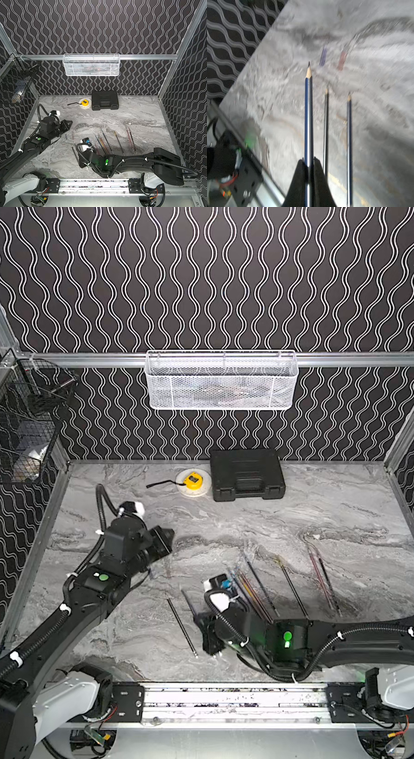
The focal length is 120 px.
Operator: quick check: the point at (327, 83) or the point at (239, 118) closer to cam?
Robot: point at (327, 83)
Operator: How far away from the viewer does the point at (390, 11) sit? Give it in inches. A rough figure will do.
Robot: 10
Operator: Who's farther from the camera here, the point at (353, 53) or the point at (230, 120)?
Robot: point at (230, 120)
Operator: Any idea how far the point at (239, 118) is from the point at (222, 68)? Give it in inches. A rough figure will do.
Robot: 9
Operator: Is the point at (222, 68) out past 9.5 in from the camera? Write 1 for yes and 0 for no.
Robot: 1
